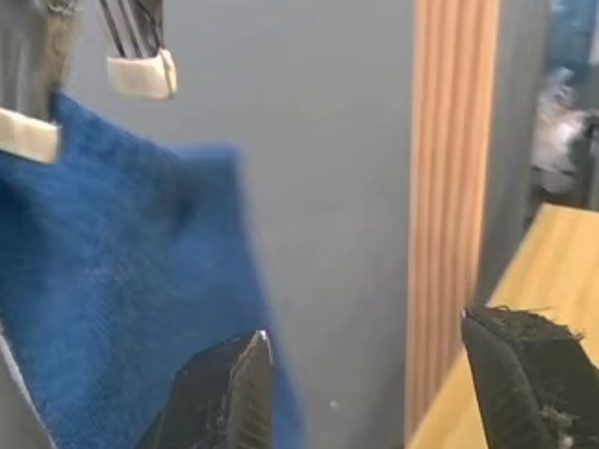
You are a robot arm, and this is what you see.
From this vantage point, how far off is the point at [501, 329]?
(A) 4.2 centimetres
(B) 9.0 centimetres
(C) 42.0 centimetres
(D) 19.5 centimetres
Answer: (B)
For this photo, is the point at [258, 444] or the point at [575, 240] closer to the camera?
(A) the point at [258, 444]
(B) the point at [575, 240]
Answer: (A)
Estimate depth: the point at [251, 359].
(A) 9.5 centimetres
(B) 5.9 centimetres
Answer: (A)
How much distance separates the camera from the point at [575, 357]?
(A) 7.9 centimetres
(B) 12.5 centimetres
(C) 5.0 centimetres
(D) 3.2 centimetres
Answer: (A)
Based on this photo, what's the distance between the point at [258, 444] and the point at [575, 357]?
(A) 3.9 centimetres
(B) 9.6 centimetres
(C) 6.1 centimetres
Answer: (A)
Quick one: depth of the point at [507, 321]?
(A) 4.9 centimetres
(B) 17.8 centimetres
(C) 34.0 centimetres
(D) 9.3 centimetres
Answer: (D)
If I drew a straight line from the point at [575, 240] to the point at [507, 321], how long would it be?
(A) 32.4 centimetres
(B) 45.8 centimetres
(C) 22.8 centimetres
(D) 65.0 centimetres
Answer: (B)
